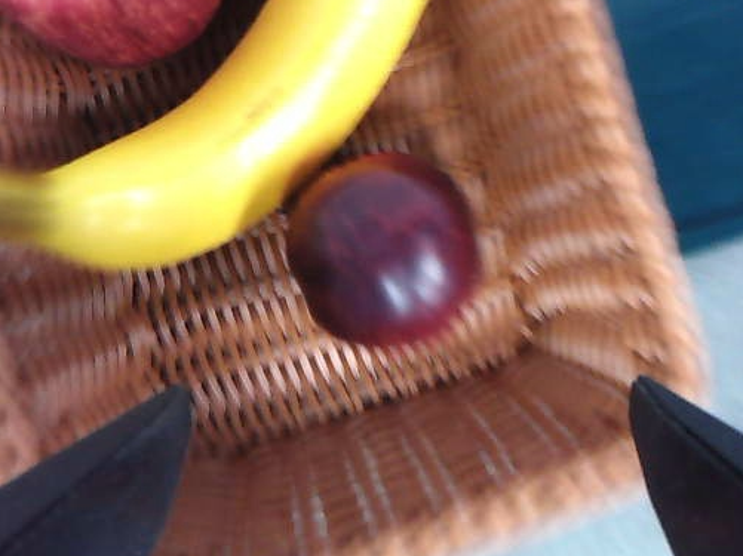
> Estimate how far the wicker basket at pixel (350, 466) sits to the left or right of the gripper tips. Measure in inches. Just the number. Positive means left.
0.8
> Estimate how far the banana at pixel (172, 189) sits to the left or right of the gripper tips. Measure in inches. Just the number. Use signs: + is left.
2.7
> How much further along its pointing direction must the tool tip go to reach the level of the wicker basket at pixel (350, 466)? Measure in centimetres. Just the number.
7.1
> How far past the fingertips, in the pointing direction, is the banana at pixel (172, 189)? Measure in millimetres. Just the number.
75
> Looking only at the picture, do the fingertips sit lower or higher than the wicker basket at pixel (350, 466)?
higher
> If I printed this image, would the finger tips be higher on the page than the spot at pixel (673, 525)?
yes
